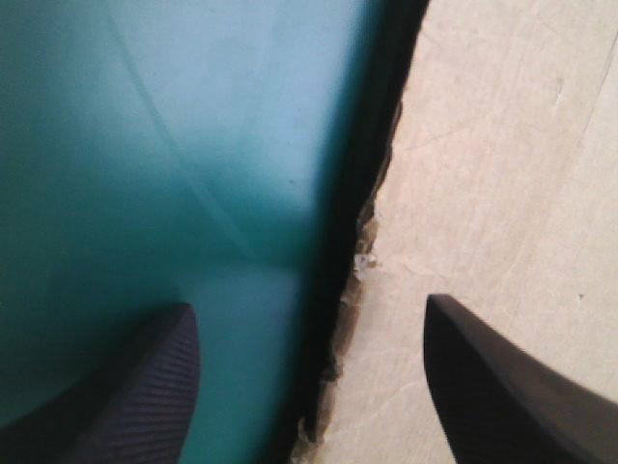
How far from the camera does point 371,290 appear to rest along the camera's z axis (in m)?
0.147

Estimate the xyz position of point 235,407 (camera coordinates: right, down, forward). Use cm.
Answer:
(-2.0, 5.7, 13.8)

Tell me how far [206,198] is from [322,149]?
1.30 inches

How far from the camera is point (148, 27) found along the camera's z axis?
0.322 feet

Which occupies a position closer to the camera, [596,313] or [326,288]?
[326,288]

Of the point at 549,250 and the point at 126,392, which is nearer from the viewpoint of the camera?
the point at 126,392

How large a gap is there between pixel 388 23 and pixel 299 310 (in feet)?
0.269

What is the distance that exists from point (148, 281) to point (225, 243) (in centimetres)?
2.0

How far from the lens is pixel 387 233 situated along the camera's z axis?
0.471ft

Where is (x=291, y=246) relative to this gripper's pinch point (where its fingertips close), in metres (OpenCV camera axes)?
(-0.005, -0.021, 0.010)

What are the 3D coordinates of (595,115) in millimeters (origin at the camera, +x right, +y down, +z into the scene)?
(103, -33, 172)

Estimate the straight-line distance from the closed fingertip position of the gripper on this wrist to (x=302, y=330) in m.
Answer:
0.021

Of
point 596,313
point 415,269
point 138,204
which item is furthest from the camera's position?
point 596,313

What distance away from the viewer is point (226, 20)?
0.344 feet

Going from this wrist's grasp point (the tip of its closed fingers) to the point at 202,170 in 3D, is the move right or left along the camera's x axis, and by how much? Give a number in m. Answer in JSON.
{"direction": "left", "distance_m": 0.026}

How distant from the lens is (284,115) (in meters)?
0.118

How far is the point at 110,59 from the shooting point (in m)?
0.097

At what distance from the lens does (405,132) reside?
13.5cm

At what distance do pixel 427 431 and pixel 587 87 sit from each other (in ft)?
0.447

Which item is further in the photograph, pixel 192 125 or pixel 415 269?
pixel 415 269

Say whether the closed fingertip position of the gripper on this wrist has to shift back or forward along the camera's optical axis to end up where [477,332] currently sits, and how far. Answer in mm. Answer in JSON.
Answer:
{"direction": "back", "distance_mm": 25}

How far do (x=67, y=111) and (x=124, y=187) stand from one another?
0.019 metres

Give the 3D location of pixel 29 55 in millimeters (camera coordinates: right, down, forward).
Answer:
(-52, -29, 91)

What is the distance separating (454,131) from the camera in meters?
0.144

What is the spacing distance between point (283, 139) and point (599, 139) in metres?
0.128

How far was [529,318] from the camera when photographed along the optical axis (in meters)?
0.192

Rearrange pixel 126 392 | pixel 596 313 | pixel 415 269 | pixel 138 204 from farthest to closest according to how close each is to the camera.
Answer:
1. pixel 596 313
2. pixel 415 269
3. pixel 138 204
4. pixel 126 392
